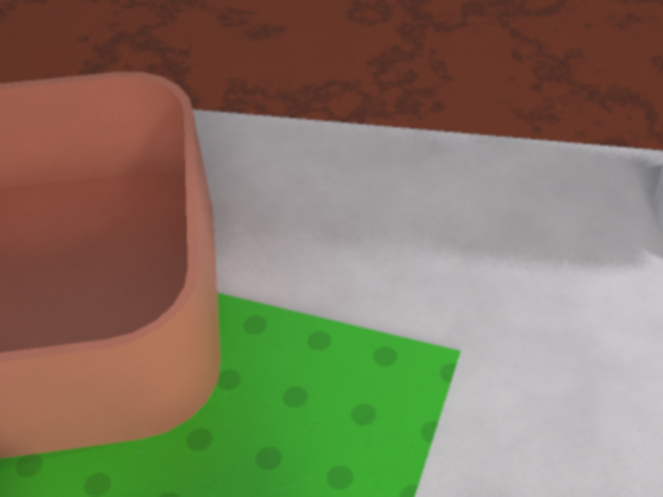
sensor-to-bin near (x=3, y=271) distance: 66 cm
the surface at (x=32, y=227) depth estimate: 68 cm
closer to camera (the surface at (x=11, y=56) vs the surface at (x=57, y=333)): the surface at (x=57, y=333)
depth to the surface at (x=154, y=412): 56 cm
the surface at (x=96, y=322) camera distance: 62 cm
